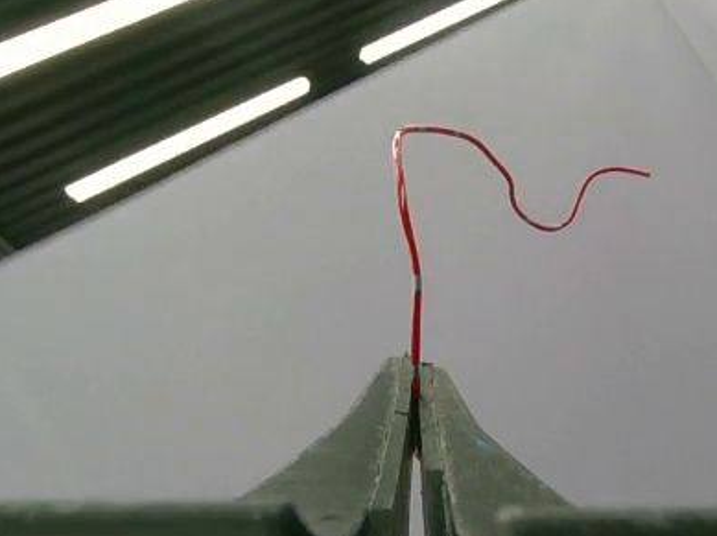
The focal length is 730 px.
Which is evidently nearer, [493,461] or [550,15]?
[493,461]

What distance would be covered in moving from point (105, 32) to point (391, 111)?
173.3 centimetres

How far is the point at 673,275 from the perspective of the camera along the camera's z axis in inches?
30.46

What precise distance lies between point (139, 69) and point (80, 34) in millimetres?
325

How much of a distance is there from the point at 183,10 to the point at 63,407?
1997 mm

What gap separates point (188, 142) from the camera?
9.512ft

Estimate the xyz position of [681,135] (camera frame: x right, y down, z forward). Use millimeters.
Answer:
(378, -156, 819)

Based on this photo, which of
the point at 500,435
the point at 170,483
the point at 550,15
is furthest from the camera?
the point at 550,15

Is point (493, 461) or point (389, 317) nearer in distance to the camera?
point (493, 461)

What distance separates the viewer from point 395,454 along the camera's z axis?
0.094 metres

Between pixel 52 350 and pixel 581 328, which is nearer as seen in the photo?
pixel 52 350

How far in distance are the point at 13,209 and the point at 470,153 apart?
2321mm

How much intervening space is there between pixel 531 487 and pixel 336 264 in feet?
2.118

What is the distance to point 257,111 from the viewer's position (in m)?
2.984

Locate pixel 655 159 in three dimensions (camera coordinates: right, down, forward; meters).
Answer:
(0.341, -0.125, 0.806)

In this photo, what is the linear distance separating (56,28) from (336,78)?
1.269 meters

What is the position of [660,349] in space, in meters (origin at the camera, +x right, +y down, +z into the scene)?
(0.326, 0.087, 0.751)

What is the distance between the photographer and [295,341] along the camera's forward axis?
0.702 m

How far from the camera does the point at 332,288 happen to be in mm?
719

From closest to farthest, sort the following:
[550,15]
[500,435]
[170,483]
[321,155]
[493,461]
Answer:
1. [493,461]
2. [170,483]
3. [500,435]
4. [321,155]
5. [550,15]

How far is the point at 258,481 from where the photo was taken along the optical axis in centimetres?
66.5

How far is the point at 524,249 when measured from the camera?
758 millimetres

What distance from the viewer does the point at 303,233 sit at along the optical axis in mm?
730
